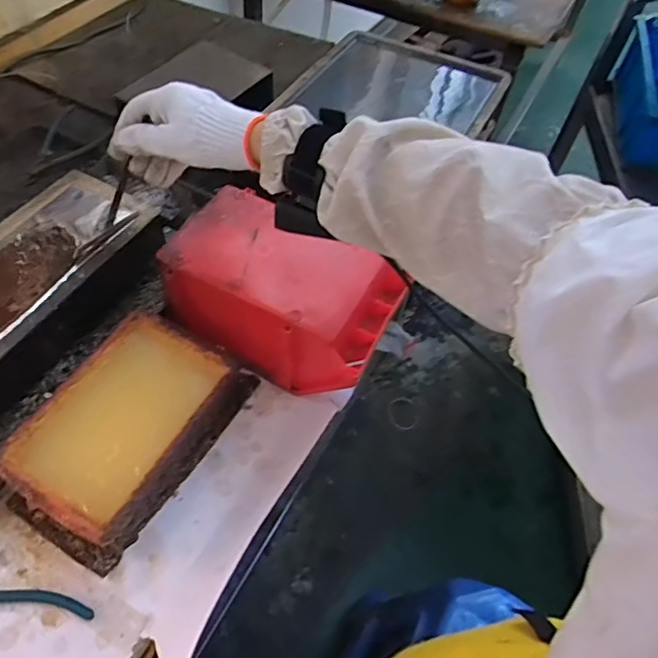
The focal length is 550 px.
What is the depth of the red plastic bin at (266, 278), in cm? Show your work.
Opposite edges: (169, 238), (374, 352)
Real span ≈ 24.6 cm
Span in the image = √((374 - 169)² + (352 - 238)²) = 235 px
Distance = focal length · real span / span in the image = 550 · 24.6 / 235 = 57.6 cm
